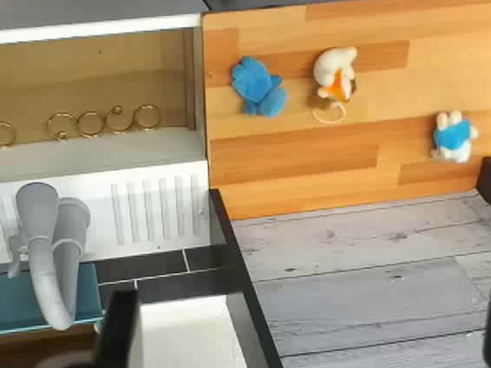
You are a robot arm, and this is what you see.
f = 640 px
Prompt: Can the hand, opened 3.5 centimetres, get around the blue plush seen at (256, 83)?
Response: No.

Prompt: How long is the blue plush seen at (256, 83) please? No need to be exact.
Response: It measures roughly 7 centimetres.

